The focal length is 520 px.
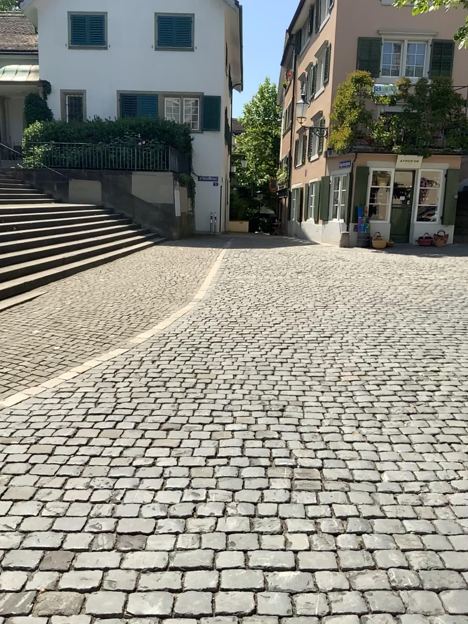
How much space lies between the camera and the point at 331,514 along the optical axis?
2668 millimetres

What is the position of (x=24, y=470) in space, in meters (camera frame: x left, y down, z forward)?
(1.26, 0.96, 3.10)

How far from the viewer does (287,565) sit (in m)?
2.29

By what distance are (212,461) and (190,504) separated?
46 centimetres

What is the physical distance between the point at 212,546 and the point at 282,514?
429 millimetres

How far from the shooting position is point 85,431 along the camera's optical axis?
3.54 meters

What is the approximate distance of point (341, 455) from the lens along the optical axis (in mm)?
3258

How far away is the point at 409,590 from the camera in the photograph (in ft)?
7.06

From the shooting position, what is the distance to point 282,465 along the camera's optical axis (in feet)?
10.3

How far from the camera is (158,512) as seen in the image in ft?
8.81

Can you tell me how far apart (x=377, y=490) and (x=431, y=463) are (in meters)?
0.50

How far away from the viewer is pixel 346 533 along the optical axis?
2.51 metres

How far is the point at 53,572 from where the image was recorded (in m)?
2.24

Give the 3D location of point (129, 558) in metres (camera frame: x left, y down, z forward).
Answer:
(0.48, 1.12, 2.34)

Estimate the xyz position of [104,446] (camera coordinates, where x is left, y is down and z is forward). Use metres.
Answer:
(0.84, 0.88, 3.35)
